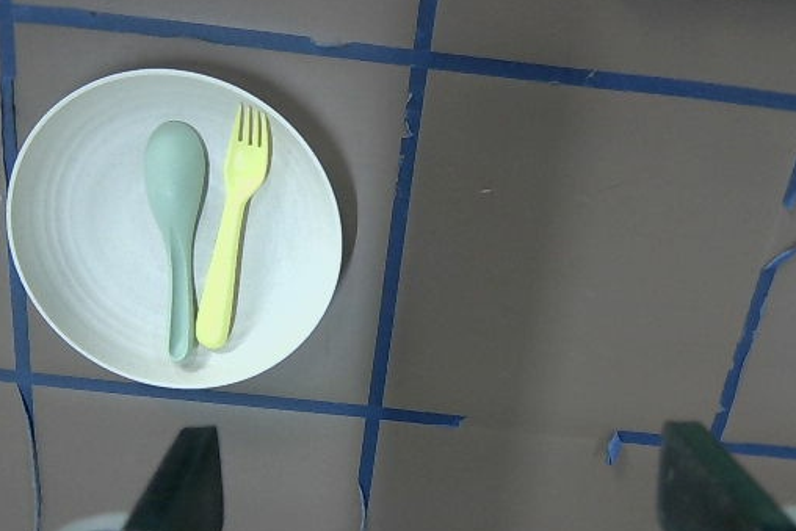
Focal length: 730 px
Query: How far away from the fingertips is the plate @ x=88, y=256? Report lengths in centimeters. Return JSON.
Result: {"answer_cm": 36.5}
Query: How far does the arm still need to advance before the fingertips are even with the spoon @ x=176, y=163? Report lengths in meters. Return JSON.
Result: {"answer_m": 0.286}
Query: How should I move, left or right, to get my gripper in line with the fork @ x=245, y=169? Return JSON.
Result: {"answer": "left"}
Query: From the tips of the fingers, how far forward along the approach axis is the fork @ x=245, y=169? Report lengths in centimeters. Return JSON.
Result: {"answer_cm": 28.8}
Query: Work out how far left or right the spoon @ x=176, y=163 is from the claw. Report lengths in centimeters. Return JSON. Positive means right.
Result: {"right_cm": -14.2}
